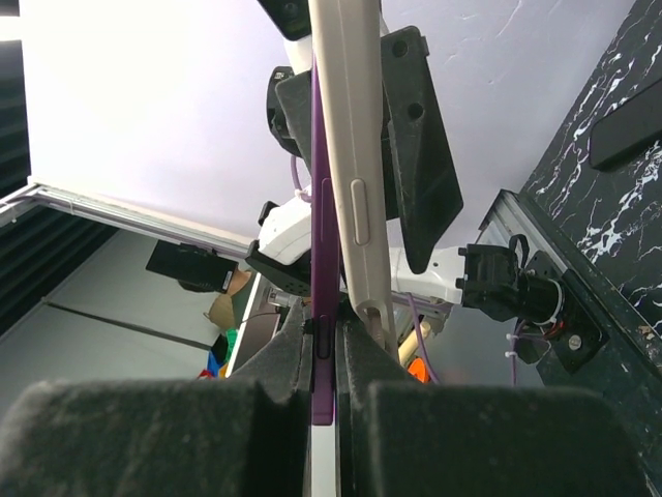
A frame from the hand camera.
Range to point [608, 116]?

Approximately 54.4 centimetres.

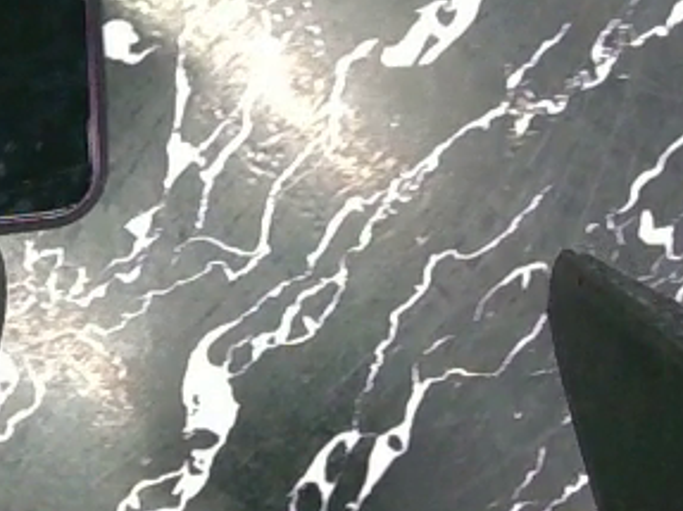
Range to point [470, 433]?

Approximately 30.4 centimetres.

